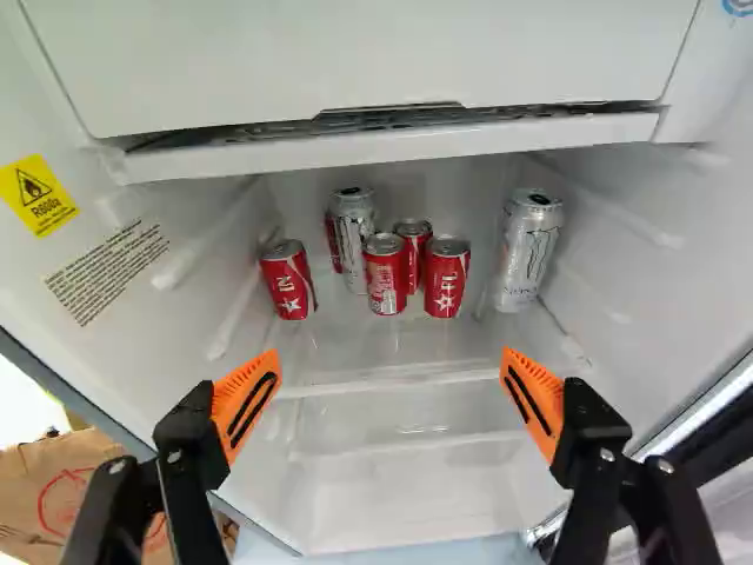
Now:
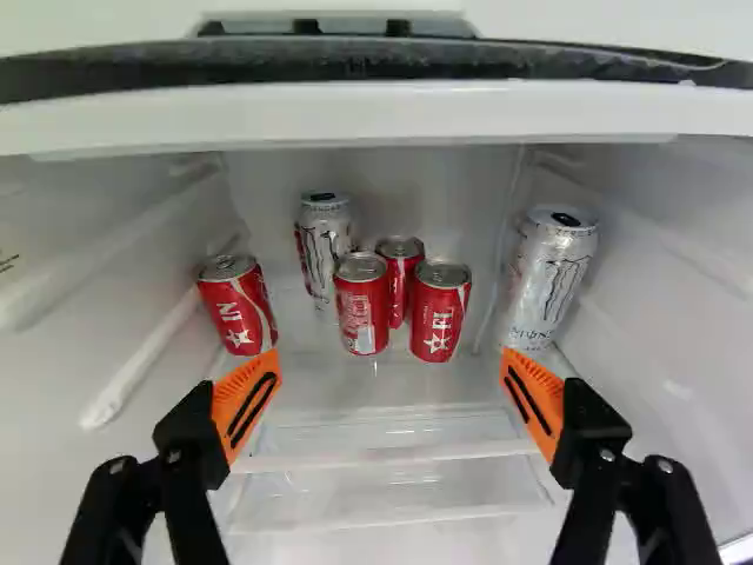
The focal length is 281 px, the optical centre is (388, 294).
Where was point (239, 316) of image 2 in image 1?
[292, 287]
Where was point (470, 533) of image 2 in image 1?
[478, 467]
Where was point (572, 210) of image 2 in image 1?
[543, 192]
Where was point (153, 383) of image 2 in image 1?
[241, 334]
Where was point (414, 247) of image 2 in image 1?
[424, 228]
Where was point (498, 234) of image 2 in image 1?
[493, 213]
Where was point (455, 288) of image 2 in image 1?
[458, 256]
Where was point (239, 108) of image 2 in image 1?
[334, 151]
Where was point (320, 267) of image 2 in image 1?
[350, 247]
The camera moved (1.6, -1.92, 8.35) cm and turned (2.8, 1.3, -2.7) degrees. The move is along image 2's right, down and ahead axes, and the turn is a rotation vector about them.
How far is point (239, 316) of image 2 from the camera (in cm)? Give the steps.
Match in image 1: (292, 287)
Lens distortion: small
Without the rotation = (292, 287) rotated by (-2.8, -1.3, 2.7) degrees = (285, 296)
Parallax in x = 285 - 239 = 46 px
Pixels from centre = 285 - 388 = -103 px
Depth = (focal length * move right - pixels from centre * move ahead) / parallax = (281 * 1.6 - (-103) * 8.35) / 46 = (449.6 - (-860.05)) / 46 = 1309.65 / 46 = 28.5 cm
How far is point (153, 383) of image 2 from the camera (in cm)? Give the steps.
Match in image 1: (241, 334)
Lens distortion: small
Without the rotation = (241, 334) rotated by (-2.8, -1.3, 2.7) degrees = (230, 341)
Parallax in x = 230 - 153 = 77 px
Pixels from centre = 230 - 388 = -158 px
Depth = (focal length * move right - pixels from centre * move ahead) / parallax = (281 * 1.6 - (-158) * 8.35) / 77 = (449.6 - (-1319.3)) / 77 = 1768.9 / 77 = 23.0 cm
